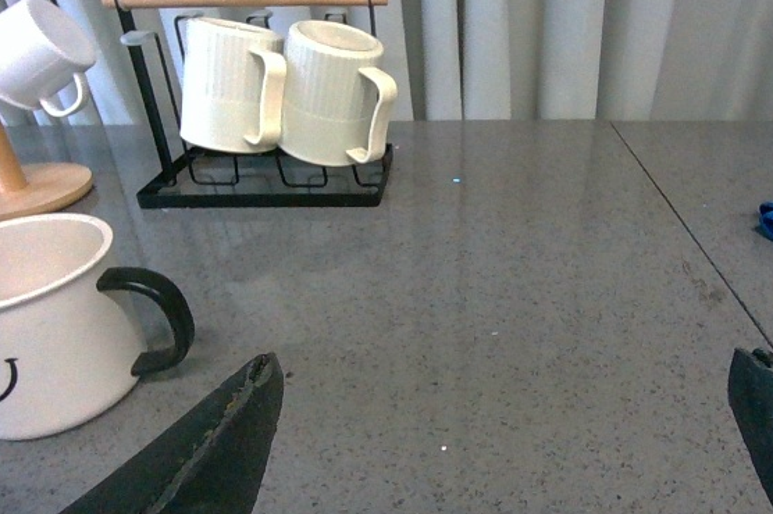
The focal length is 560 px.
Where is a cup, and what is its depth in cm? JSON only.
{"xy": [74, 352], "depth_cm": 26.8}
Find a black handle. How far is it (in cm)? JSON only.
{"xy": [139, 281], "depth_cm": 27.8}
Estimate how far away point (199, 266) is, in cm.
42.8
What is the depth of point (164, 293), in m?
0.282
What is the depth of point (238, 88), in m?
0.443
